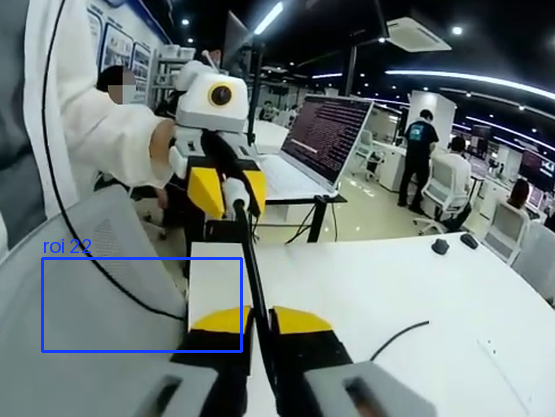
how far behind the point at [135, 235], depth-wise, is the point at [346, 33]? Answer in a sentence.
The point at [346, 33] is more remote from the camera than the point at [135, 235] by 0.11 metres.
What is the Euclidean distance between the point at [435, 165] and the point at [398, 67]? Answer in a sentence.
The point at [435, 165] and the point at [398, 67] sit about 3.04 metres from each other.
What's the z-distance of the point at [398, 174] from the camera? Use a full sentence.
The distance from the camera to the point at [398, 174] comes out to 3.60 metres.
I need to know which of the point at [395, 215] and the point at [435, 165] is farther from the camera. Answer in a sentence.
Given the point at [395, 215] and the point at [435, 165], the farther one from the lens is the point at [395, 215].
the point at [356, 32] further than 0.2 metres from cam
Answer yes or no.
yes
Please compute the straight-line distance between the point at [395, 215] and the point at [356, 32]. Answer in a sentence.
The real-world distance between the point at [395, 215] and the point at [356, 32] is approximately 2.93 metres.
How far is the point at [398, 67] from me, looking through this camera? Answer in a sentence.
The camera sees the point at [398, 67] at a depth of 3.96 metres.
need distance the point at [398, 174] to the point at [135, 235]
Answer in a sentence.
Measured in 3D, the distance from the point at [398, 174] to the point at [135, 235] is 4.03 metres.
